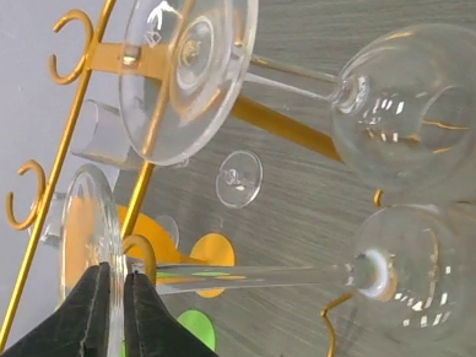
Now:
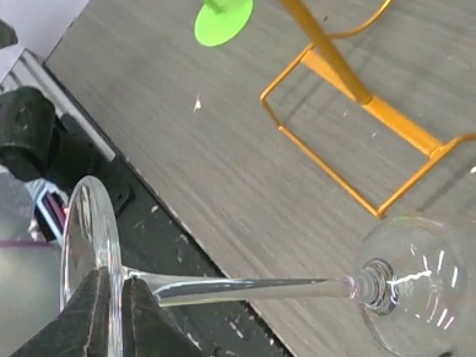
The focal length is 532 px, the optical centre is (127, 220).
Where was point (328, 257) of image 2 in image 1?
out of view
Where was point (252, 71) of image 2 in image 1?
out of view
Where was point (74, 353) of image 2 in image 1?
on the gripper
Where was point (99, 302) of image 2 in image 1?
on the gripper
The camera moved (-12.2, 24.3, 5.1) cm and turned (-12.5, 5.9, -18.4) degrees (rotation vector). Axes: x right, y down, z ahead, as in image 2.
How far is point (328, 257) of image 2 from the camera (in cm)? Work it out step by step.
Match in image 1: out of view, so can't triangulate
Estimated depth ≈ 42.7 cm
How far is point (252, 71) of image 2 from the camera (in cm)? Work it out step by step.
Match in image 1: out of view, so can't triangulate
Estimated depth ≈ 53.8 cm
